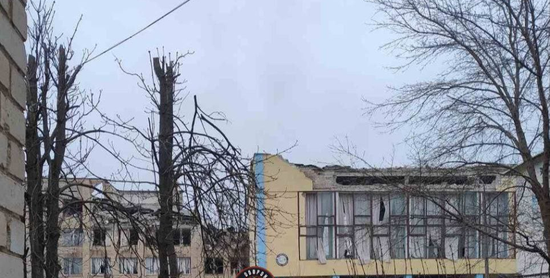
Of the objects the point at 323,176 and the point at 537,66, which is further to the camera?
the point at 323,176

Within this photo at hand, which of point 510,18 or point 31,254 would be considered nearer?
point 31,254

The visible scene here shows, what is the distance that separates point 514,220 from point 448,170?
4.85ft

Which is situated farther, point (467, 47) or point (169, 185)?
point (467, 47)

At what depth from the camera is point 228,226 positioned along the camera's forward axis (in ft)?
31.8

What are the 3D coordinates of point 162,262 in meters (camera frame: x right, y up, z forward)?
(-1.56, -1.71, 9.94)

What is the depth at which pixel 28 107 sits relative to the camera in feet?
28.9

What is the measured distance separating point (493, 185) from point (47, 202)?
628 inches

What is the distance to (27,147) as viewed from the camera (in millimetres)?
8711

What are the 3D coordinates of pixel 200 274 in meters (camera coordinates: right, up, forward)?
(-1.02, -1.85, 9.84)

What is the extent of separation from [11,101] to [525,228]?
1338 cm

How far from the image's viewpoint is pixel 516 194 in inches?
559

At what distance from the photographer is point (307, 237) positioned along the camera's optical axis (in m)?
29.6

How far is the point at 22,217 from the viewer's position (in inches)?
132

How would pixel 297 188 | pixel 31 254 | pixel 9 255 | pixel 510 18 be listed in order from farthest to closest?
pixel 297 188, pixel 510 18, pixel 31 254, pixel 9 255

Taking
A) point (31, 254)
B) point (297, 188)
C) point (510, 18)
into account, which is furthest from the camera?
point (297, 188)

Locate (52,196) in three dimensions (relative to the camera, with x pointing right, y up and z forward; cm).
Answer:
(-271, -71, 877)

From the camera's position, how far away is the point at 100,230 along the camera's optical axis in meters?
9.98

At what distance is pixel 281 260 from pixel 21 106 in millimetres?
26518

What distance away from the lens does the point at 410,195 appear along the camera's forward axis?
12.4m

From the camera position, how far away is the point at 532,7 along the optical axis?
38.1 feet

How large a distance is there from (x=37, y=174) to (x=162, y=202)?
1.83m

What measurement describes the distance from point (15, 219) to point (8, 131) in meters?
0.40
